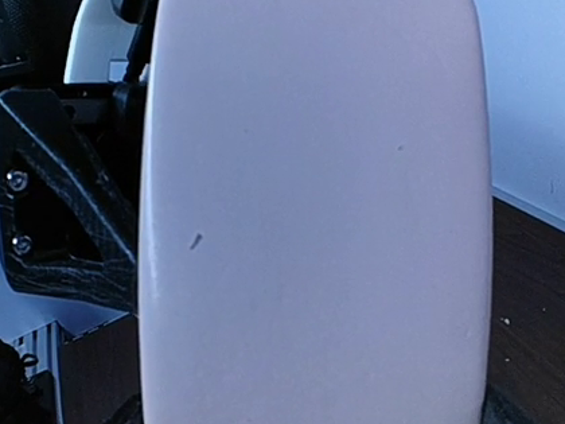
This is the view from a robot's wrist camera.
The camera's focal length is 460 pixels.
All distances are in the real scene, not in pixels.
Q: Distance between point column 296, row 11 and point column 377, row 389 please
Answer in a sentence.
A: As the crow flies, point column 296, row 11 to point column 377, row 389 is 6.9 cm.
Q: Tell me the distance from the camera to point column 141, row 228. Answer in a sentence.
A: Seen from the camera, point column 141, row 228 lies at a depth of 7.8 cm.
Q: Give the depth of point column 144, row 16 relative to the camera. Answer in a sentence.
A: The camera depth at point column 144, row 16 is 14.6 cm.
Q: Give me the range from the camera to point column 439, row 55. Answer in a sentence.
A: Point column 439, row 55 lies at roughly 7.7 cm from the camera.
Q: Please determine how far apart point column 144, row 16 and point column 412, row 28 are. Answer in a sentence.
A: The Euclidean distance from point column 144, row 16 to point column 412, row 28 measures 10.7 cm.
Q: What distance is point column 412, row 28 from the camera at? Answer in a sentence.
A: The depth of point column 412, row 28 is 7.6 cm.
